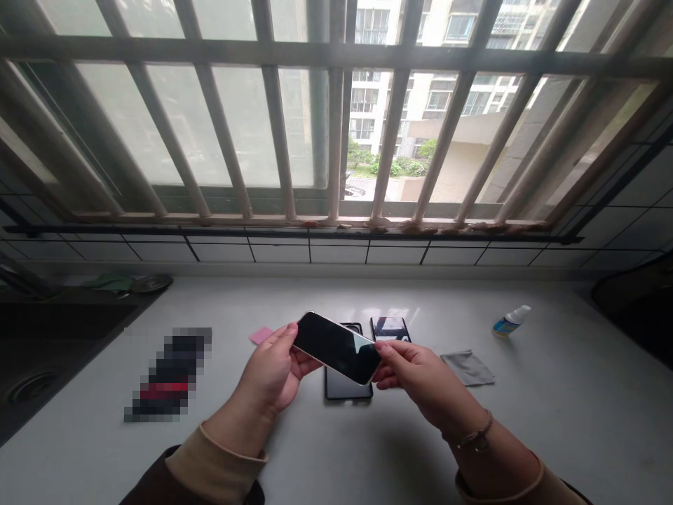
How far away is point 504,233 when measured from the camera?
551mm

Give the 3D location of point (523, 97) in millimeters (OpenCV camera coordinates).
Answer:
(306, -337, 368)

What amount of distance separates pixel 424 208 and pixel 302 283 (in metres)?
0.398

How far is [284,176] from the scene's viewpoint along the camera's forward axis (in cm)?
46.1

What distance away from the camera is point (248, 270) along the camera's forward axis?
0.615 meters

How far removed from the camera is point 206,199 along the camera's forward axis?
0.517 metres

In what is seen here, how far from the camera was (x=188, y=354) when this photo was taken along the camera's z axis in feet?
1.410

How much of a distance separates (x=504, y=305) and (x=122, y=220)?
3.166 feet

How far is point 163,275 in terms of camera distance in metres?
0.628

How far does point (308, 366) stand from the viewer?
338mm

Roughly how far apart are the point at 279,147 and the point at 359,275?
0.430m

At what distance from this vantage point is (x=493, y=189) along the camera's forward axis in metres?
0.731

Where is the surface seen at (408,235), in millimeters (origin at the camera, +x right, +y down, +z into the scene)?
(177, -56, 549)

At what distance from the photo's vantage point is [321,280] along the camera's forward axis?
61.2cm

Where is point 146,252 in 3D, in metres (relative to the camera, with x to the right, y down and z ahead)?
(-0.661, 0.000, 0.786)

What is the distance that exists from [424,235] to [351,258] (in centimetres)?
57.1
